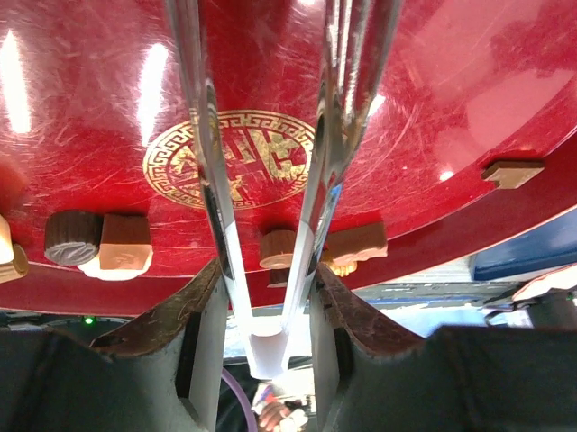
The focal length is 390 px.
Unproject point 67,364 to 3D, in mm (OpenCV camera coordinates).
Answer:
(-23, 16, 39)

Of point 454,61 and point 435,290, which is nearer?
point 454,61

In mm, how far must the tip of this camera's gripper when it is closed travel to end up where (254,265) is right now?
123

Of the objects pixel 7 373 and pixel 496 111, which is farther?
pixel 496 111

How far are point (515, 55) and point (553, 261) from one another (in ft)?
1.085

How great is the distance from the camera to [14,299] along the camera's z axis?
0.204m

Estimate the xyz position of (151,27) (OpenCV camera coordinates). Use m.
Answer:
(-0.033, -0.045, 0.091)

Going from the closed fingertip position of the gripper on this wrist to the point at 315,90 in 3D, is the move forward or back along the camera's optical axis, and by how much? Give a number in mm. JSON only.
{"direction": "back", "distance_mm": 30}

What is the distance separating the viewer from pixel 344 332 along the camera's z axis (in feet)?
0.258

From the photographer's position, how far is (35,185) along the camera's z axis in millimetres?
143

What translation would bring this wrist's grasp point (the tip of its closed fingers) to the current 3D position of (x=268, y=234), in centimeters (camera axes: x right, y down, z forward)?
(-0.2, -0.9, 5.7)

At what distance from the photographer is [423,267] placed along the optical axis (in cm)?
25.0

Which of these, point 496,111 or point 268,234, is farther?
point 268,234

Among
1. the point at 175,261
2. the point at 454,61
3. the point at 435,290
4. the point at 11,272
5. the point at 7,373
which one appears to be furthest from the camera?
the point at 435,290

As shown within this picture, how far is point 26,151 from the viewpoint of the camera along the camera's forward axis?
12.5cm

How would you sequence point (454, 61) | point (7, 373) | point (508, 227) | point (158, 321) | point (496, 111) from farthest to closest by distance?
point (508, 227) → point (496, 111) → point (454, 61) → point (158, 321) → point (7, 373)

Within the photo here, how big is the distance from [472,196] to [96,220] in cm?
19.1

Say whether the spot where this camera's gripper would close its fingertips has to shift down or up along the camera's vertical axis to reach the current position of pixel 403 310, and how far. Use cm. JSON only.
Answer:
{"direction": "down", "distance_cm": 11.3}

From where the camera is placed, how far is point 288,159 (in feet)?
0.500

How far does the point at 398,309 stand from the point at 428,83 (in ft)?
1.456

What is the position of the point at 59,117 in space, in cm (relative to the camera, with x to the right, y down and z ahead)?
(-6.9, -3.0, 11.3)

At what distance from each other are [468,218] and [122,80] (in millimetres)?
196

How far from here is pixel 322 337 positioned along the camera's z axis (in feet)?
0.332

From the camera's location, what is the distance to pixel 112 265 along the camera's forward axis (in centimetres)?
18.6

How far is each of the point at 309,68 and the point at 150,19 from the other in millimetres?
44

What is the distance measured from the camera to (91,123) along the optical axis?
0.384 feet
